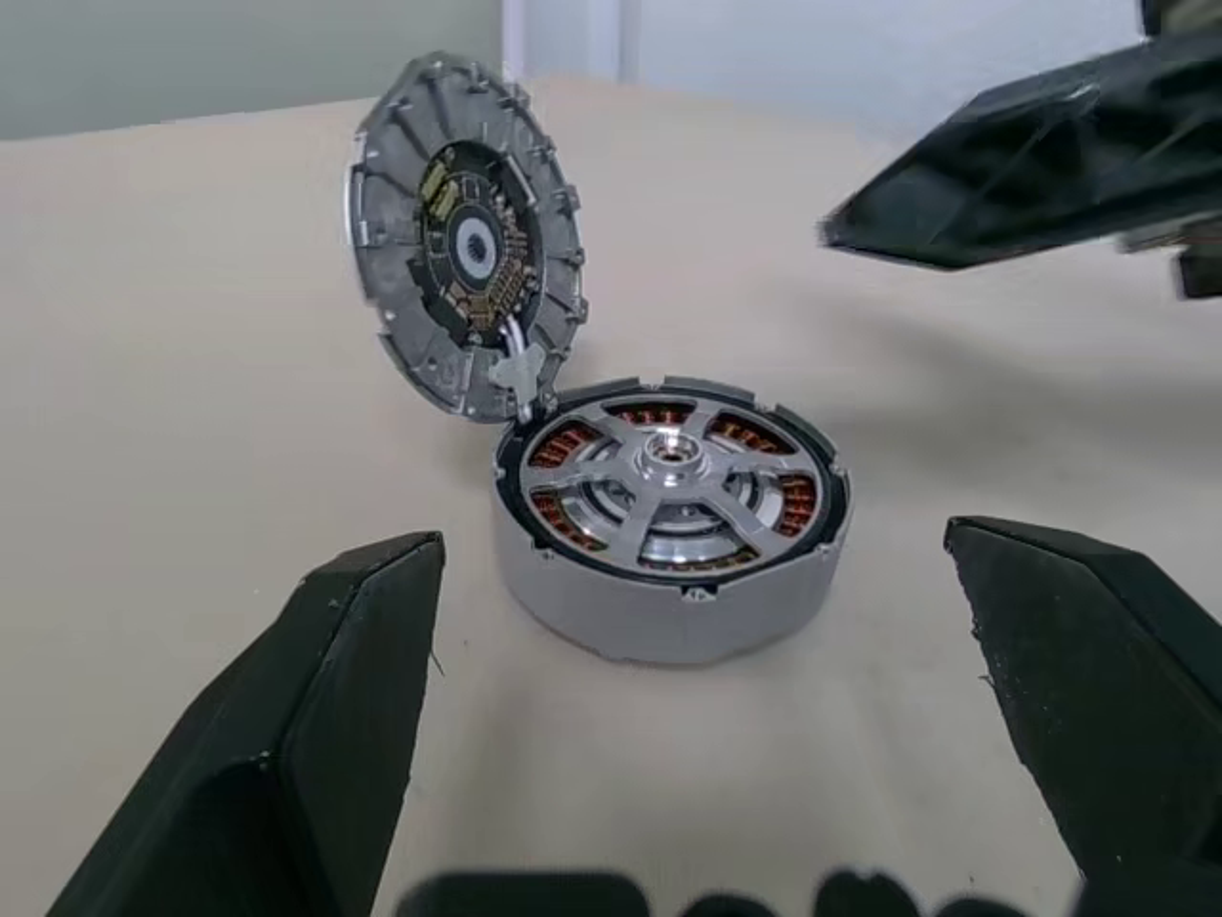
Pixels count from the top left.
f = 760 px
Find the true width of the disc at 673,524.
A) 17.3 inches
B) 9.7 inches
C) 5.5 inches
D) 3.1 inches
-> D
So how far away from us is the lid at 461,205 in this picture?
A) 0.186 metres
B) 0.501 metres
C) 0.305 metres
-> A
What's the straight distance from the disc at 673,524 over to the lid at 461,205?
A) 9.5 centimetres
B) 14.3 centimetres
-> A
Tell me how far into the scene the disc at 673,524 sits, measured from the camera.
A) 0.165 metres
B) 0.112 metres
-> A
